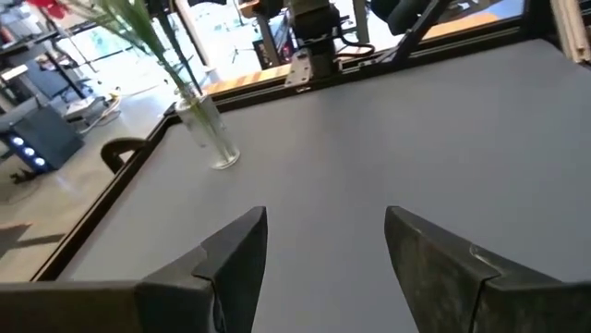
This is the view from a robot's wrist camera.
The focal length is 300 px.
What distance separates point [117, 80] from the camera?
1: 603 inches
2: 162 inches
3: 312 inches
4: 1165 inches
2
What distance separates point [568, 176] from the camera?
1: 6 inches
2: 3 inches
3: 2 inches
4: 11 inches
4
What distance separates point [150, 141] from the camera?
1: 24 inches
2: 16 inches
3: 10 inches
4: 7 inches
1
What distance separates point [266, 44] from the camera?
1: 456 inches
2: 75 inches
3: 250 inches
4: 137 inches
2
